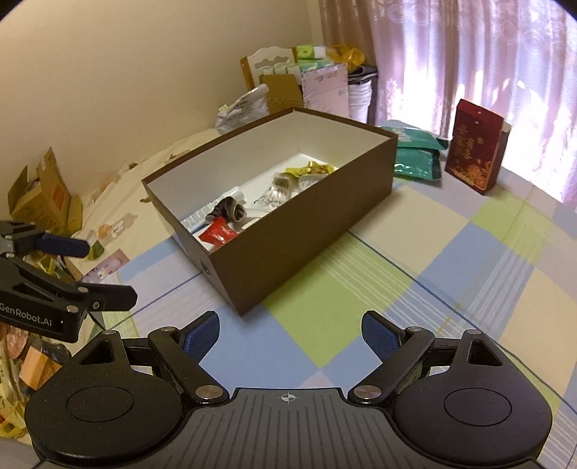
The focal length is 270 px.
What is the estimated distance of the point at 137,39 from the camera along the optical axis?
3.154ft

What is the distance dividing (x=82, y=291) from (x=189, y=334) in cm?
8.1

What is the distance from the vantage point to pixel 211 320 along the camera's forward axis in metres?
0.120

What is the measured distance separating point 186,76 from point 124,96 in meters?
0.394

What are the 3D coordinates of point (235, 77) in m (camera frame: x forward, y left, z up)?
(1.479, 0.344, 1.106)

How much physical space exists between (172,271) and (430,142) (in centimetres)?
58.1

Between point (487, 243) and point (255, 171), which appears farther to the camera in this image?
point (255, 171)

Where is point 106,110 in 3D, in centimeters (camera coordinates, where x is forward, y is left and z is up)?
(110.2, 102.1, 76.8)

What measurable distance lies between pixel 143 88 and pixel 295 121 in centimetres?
124.1

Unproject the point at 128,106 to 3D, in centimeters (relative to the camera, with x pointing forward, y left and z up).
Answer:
(118.0, 91.4, 80.1)

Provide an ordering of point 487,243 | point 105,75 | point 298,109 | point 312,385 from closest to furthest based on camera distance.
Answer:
point 312,385, point 487,243, point 298,109, point 105,75

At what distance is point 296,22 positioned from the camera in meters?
1.438

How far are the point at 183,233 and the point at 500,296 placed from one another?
426 millimetres

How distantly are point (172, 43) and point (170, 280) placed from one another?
59.00 inches

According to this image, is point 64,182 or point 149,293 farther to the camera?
point 64,182

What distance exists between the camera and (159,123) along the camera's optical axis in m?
1.366

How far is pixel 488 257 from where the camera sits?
0.327 meters

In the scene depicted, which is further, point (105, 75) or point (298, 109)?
point (105, 75)

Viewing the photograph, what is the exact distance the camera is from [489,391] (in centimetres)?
4.3

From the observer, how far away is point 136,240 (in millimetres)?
901

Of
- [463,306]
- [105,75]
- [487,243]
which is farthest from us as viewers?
[105,75]

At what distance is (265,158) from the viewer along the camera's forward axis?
53.3 cm

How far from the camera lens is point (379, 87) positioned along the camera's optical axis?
4.684 ft
